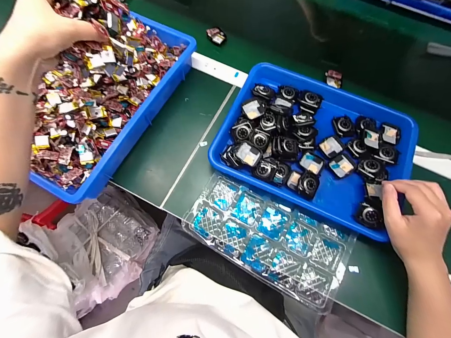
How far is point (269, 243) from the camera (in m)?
0.362
